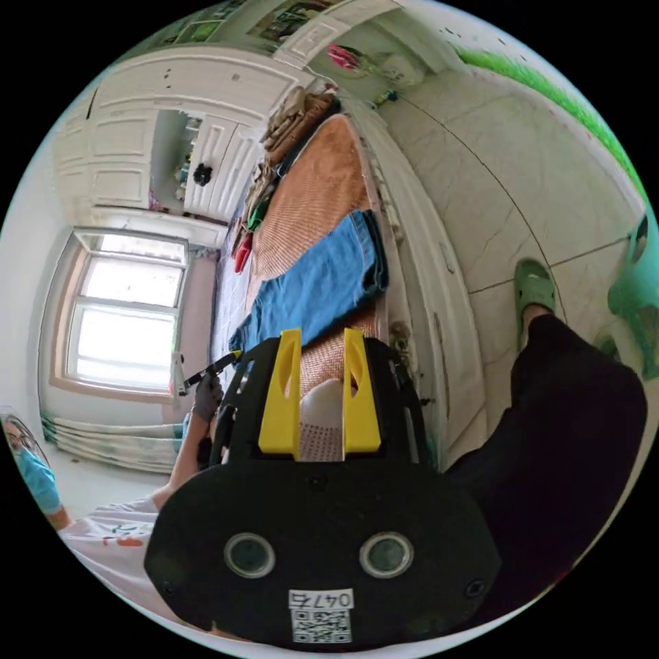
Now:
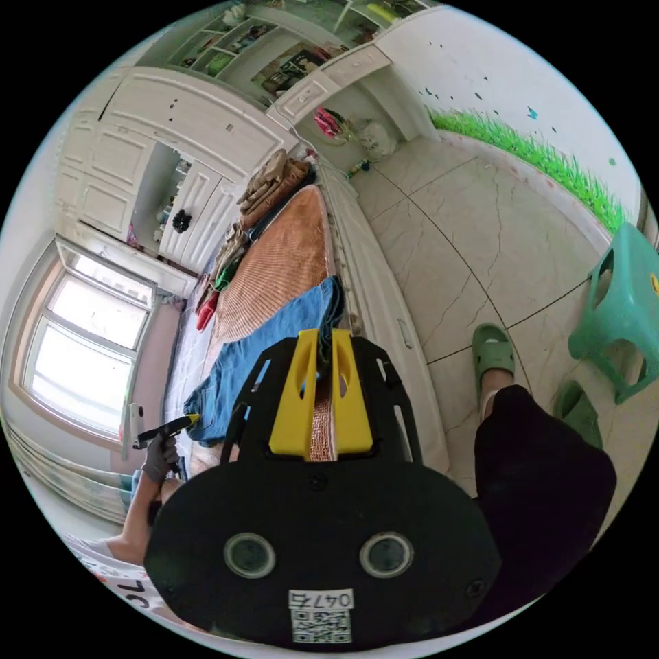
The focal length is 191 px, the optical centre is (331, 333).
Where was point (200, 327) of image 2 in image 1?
[237, 269]
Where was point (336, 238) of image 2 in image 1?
[372, 159]
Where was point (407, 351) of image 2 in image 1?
[449, 276]
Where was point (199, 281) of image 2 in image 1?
[230, 228]
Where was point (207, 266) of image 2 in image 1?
[237, 212]
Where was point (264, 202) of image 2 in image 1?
[289, 137]
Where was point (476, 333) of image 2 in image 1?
[518, 267]
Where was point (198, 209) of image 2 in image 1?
[217, 159]
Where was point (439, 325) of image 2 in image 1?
[481, 255]
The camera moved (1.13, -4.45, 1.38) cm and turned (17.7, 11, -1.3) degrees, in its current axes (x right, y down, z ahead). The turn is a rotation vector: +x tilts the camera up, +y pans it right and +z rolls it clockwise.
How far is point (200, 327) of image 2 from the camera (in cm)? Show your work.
Match in image 1: (237, 269)
Lens distortion: too large to triangulate
Estimated depth ≈ 91.3 cm
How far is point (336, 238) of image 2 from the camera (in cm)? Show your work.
Match in image 1: (372, 159)
Lens distortion: too large to triangulate
Estimated depth ≈ 36.5 cm
